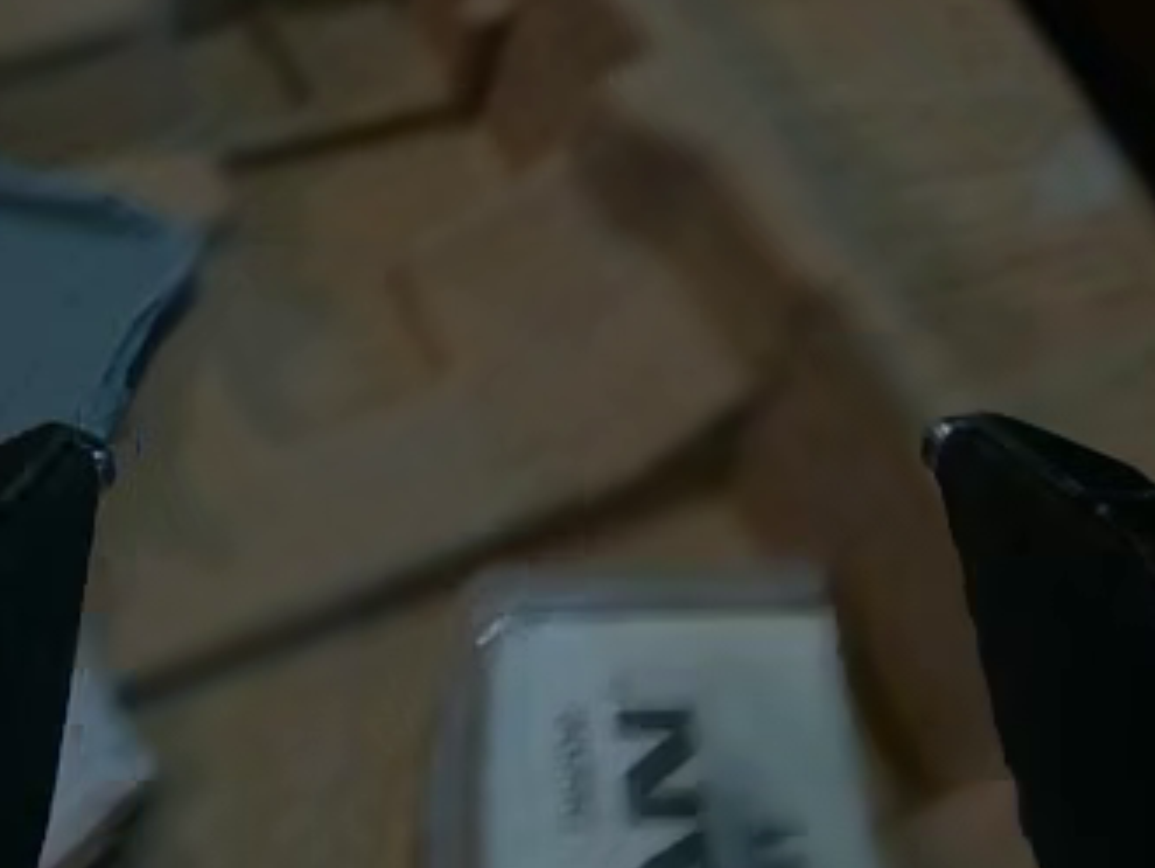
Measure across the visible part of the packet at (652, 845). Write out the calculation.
True size ≈ 5.0 cm
Edges: (424, 848), (879, 843)
Size in the image = sqrt((879 - 424)^2 + (848 - 843)^2) = 455 px
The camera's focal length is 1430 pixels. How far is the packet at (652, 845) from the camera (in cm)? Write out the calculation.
Distance from the camera = focal length * true size / size in the image = 1430 * 5.0 / 455 = 15.7 cm
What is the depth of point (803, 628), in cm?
17.3
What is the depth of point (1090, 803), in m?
0.084
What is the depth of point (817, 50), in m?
0.256
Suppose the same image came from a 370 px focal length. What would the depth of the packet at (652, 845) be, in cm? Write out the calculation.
Distance from the camera = focal length * true size / size in the image = 370 * 5.0 / 455 = 4.1 cm
